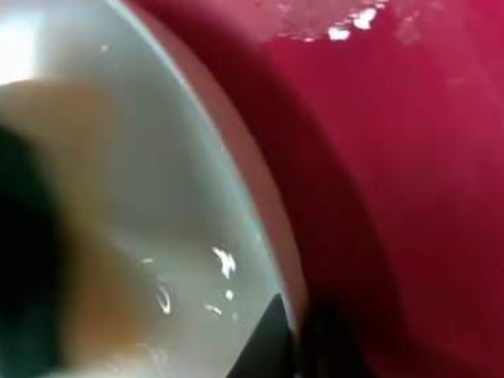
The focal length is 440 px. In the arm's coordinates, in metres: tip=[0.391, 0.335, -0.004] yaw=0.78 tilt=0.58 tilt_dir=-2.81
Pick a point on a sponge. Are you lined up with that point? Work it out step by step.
Sponge: at (34, 122)
Where the gripper would land: (309, 306)
Offset right in the picture ~ -0.103 m
Offset up in the picture ~ 0.035 m
Picture right, in the arm's axes = (cos(yaw), sin(yaw)) = (cos(0.78), sin(0.78)) = (0.711, 0.703)
Picture up, in the arm's axes = (-sin(yaw), cos(yaw)) = (-0.703, 0.711)
Move = offset right * picture right + offset up * picture up = -0.103 * (0.711, 0.703) + 0.035 * (-0.703, 0.711) = (-0.098, -0.048) m
New position = tip + move = (0.391, 0.335) + (-0.098, -0.048) = (0.293, 0.287) m
Length of the move = sqrt((-0.098)**2 + (-0.048)**2) = 0.109 m
Lined up (within 0.02 m)? 0.109 >= 0.02, so no
